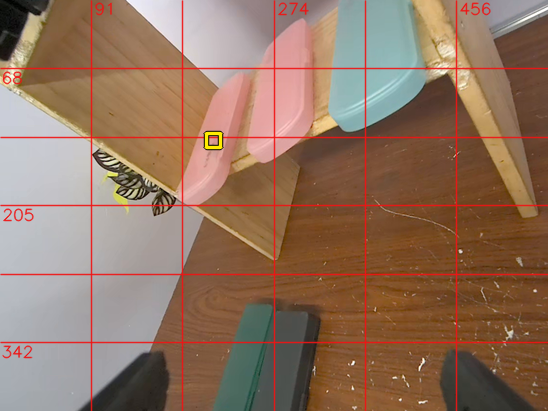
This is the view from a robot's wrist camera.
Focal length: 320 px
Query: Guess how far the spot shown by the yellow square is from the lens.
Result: 41.3 centimeters
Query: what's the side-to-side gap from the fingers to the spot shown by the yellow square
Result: left: 10.3 centimeters
